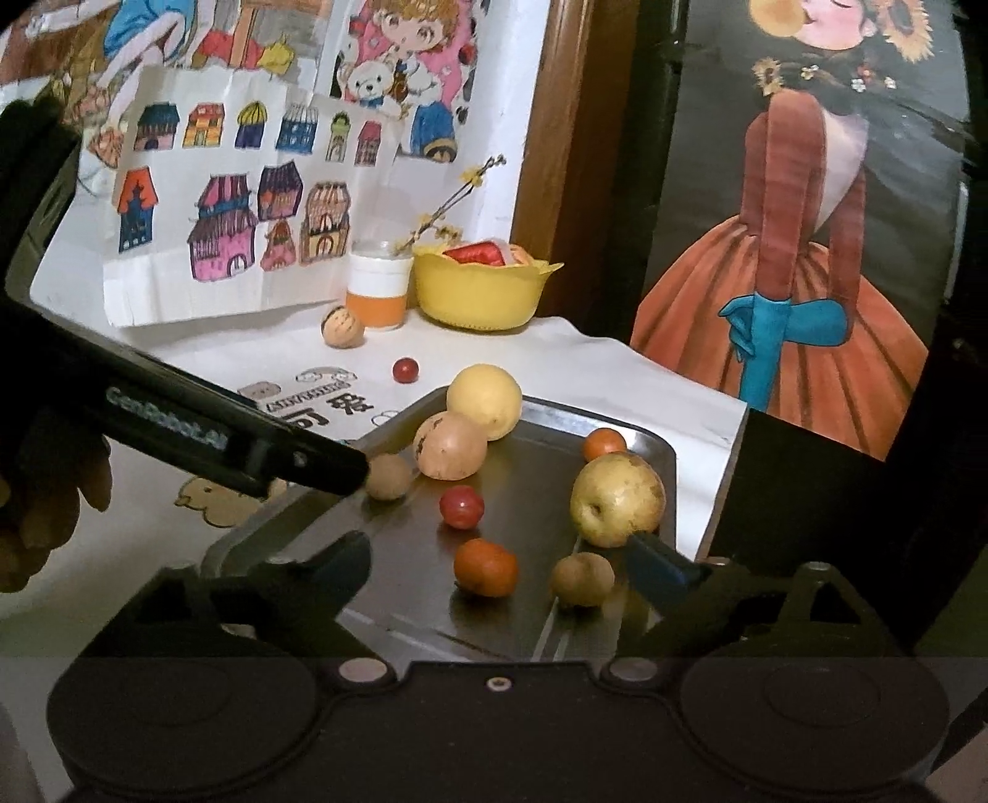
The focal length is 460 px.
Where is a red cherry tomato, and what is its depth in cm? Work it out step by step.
Position in the image: (462, 507)
Endpoints: (439, 508), (484, 508)
Size in the image = 484 - 439 = 45 px
Real size ≈ 2.4 cm
Depth = focal length × real size / size in the image = 460 × 2.4 / 45 = 24.5 cm
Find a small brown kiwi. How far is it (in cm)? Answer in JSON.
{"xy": [582, 579], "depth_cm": 19.7}
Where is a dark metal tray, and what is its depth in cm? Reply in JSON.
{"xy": [544, 445], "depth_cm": 35.2}
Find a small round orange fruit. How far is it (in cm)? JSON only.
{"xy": [486, 567], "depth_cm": 19.6}
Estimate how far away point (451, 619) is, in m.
0.192
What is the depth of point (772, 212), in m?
0.662
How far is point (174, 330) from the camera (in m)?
0.383
